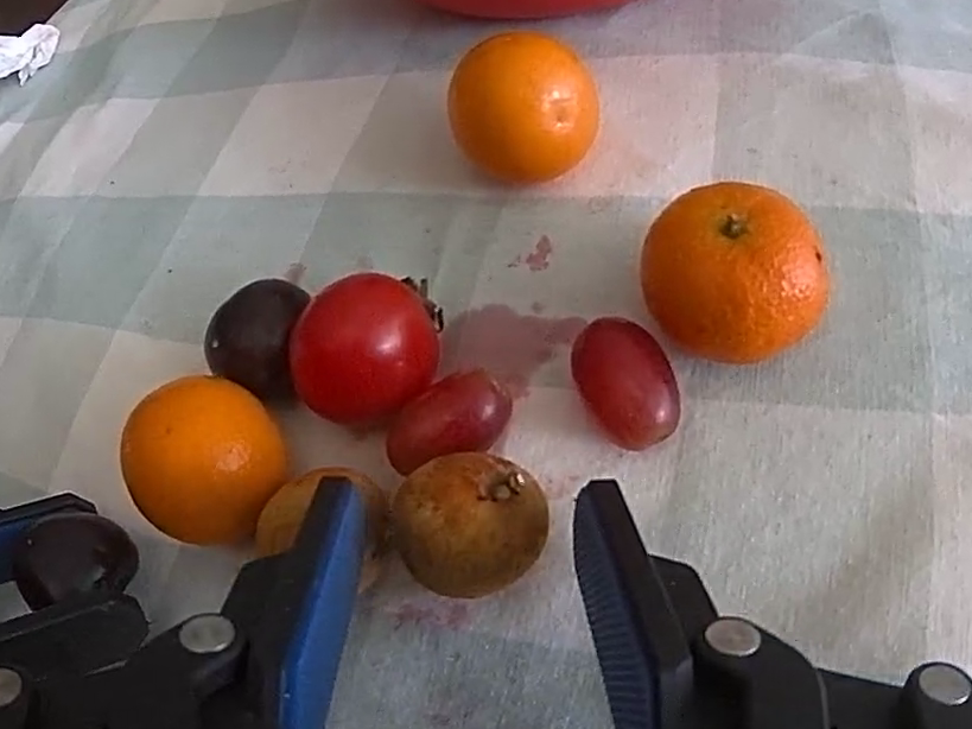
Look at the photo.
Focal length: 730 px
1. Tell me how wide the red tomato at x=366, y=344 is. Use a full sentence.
The red tomato at x=366, y=344 measures 32 mm across.
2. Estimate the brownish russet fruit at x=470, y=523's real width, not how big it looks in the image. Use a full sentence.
Edge to edge, the brownish russet fruit at x=470, y=523 spans 28 mm.
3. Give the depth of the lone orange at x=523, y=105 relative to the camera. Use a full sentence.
In this image, the depth of the lone orange at x=523, y=105 is roughly 165 mm.
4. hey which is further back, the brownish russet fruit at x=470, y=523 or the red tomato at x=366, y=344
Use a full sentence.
Comparing the brownish russet fruit at x=470, y=523 with the red tomato at x=366, y=344, the object at greater depth is the red tomato.
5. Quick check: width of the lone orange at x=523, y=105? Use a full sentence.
The true width of the lone orange at x=523, y=105 is 37 mm.
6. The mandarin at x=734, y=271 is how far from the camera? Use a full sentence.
Measured from the camera, the mandarin at x=734, y=271 is 127 mm away.
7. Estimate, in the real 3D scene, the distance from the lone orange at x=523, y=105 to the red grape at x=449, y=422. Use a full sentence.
The Euclidean distance from the lone orange at x=523, y=105 to the red grape at x=449, y=422 measures 76 mm.
